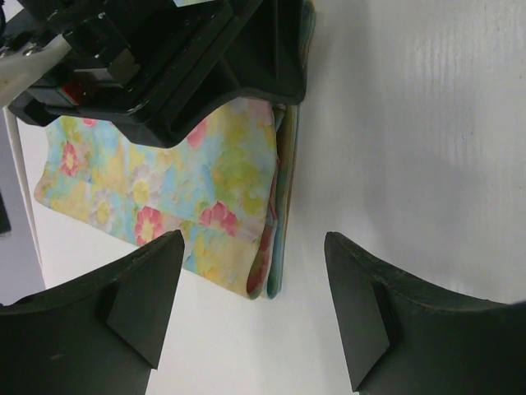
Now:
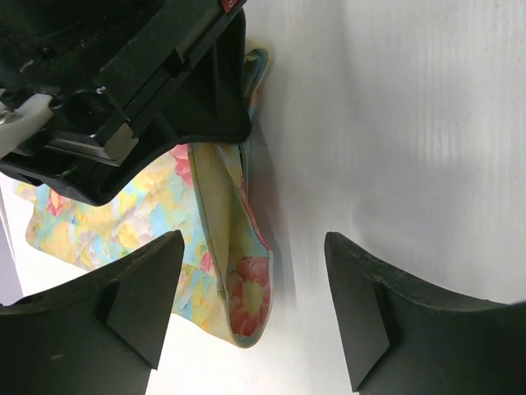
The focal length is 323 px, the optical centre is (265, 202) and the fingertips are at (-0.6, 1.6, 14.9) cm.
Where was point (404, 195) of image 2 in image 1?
[417, 199]
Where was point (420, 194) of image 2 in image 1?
[432, 199]
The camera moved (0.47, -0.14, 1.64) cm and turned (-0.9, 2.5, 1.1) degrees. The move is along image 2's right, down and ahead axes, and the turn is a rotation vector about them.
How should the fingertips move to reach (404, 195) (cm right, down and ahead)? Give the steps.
Match in image 1: (417, 199)
Lens distortion: small
Without the rotation = (417, 199) rotated by (0.9, -2.5, -1.1) degrees = (400, 191)
Shift in x = 400 - 404 = -4 px, too small to triangulate
Depth by eye ≈ 15.1 cm
Right of the camera = (x - centre x) · depth / focal length = (404 - 265) · 15.1 / 323 = 6.5 cm
Down from the camera = (y - centre y) · depth / focal length = (195 - 202) · 15.1 / 323 = -0.3 cm
From the fingertips = (right, down, depth) - fingertips = (6.5, -0.3, 15.1) - (-0.6, 1.6, 14.9) = (7.1, -1.9, 0.2) cm
Between the fingers? no
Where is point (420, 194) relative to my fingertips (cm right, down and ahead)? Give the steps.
Match in image 1: (432, 199)
Lens distortion: small
Without the rotation = (432, 199) rotated by (0.9, -2.5, -1.1) degrees = (414, 191)
Shift in x = 414 - 420 = -6 px, too small to triangulate
Depth by eye ≈ 14.7 cm
Right of the camera = (x - centre x) · depth / focal length = (420 - 265) · 14.7 / 323 = 7.1 cm
Down from the camera = (y - centre y) · depth / focal length = (194 - 202) · 14.7 / 323 = -0.4 cm
From the fingertips = (right, down, depth) - fingertips = (7.1, -0.4, 14.7) - (-0.6, 1.6, 14.9) = (7.7, -2.0, -0.2) cm
Between the fingers? no
